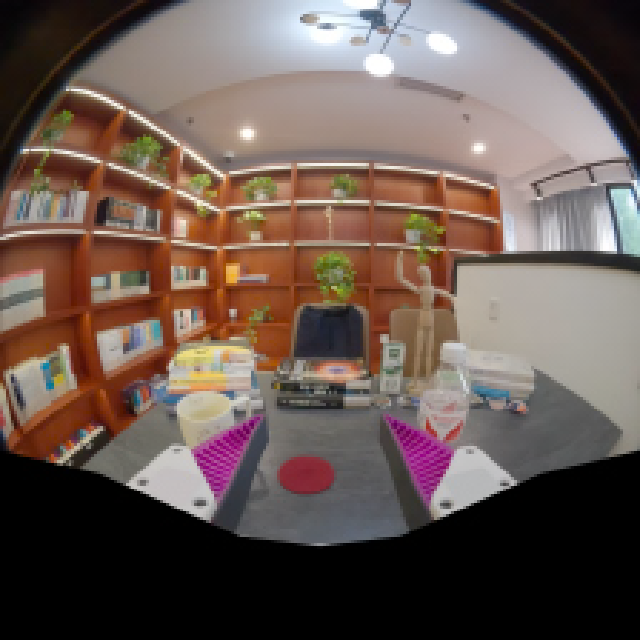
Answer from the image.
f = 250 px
Which object, the grey table at (344, 510) or point (332, 267), has more distance to the camera? Reply in plain English.
Point (332, 267) lies farther out.
Along the viewing direction, how far away is point (370, 412), in cm? No need to be exact. Reply in plain English.
It's about 52 cm away.
Find the real distance, not the image one, between point (412, 121) and the grey table at (344, 510). Answer in cm. No need to be exact. Reply in plain English.
Close to 245 cm.
Give the depth of point (341, 398) relative to the camera. Answer in cm. No need to be exact. Reply in plain English.
The depth is 54 cm.
Distance of point (172, 178) from the lens, in cm? No need to be exact. Reply in plain English.
151 cm or so.
which is deeper point (387, 495) or point (412, 121)
Reply in plain English.
Point (412, 121) is the more distant one.
How far is point (432, 227) from me, looking through this camera, in cm? No need to be exact. Reply in plain English.
216 cm.
